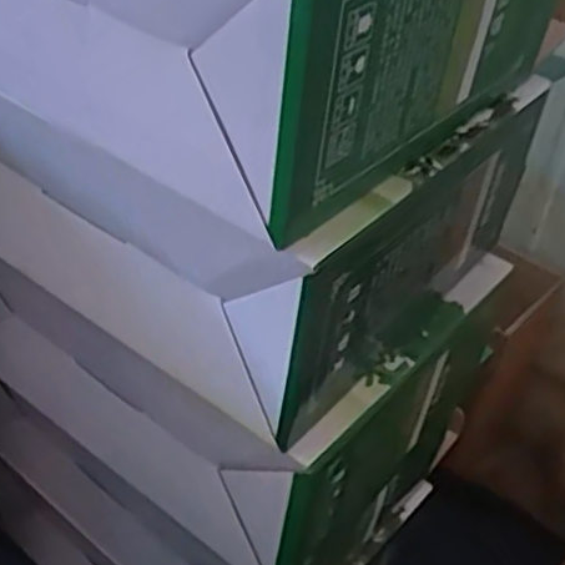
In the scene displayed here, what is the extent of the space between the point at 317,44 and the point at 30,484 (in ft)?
1.89

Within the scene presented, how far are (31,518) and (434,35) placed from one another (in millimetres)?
602

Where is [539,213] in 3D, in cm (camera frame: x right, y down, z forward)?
(28.3, -7.6, 90.9)

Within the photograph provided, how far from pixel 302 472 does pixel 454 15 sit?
25.1cm

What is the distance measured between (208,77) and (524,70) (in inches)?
9.13

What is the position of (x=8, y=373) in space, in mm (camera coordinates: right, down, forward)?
(-230, 76, 682)

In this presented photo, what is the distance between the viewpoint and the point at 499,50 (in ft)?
1.50

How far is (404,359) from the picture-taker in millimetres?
523

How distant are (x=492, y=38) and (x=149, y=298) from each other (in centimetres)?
24.9

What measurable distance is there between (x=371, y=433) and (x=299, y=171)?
219 millimetres

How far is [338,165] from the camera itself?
0.37m

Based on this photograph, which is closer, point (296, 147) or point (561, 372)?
point (296, 147)

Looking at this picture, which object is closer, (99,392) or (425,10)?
(425,10)

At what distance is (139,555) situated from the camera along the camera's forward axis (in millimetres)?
711

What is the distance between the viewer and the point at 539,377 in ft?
3.35

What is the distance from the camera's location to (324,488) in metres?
0.49

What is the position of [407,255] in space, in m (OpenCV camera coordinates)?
(0.070, -0.015, 0.461)

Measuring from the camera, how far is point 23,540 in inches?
31.22

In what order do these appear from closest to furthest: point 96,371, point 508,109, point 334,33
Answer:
point 334,33 → point 508,109 → point 96,371

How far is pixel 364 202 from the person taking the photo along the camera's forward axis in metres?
0.41

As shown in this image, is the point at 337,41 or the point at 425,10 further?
the point at 425,10

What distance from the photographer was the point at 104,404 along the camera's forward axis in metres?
0.67

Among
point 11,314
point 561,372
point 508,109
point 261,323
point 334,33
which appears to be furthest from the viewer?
point 561,372
